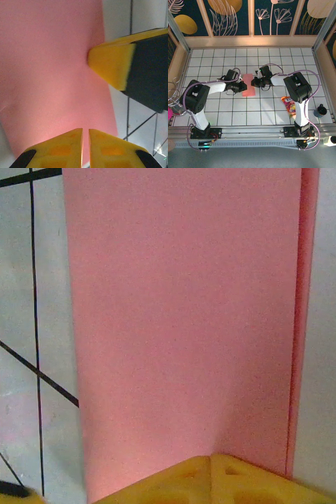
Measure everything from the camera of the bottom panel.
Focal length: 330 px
tool tip to the sheet at 188,315 along axis = 0.4 in
wrist-cam fingertip alignment to the sheet at 188,315 = 0.2 in to the left, 1.7 in up
